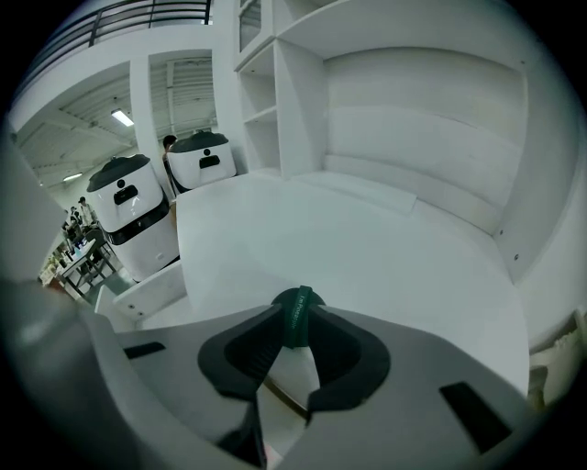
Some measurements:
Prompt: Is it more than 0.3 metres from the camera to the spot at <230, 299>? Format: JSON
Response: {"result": false}

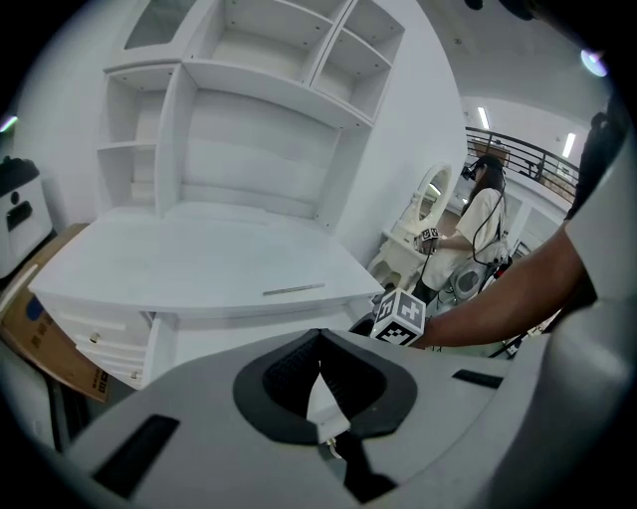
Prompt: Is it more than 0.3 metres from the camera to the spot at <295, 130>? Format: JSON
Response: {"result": true}

